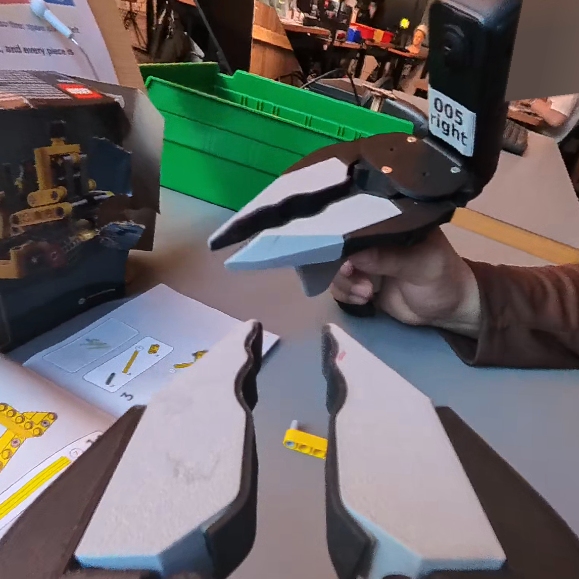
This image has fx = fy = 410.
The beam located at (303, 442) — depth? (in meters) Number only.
0.205
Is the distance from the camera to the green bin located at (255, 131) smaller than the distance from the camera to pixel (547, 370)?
No
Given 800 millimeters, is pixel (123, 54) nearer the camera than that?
Yes
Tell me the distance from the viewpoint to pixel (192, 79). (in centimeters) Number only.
56.3
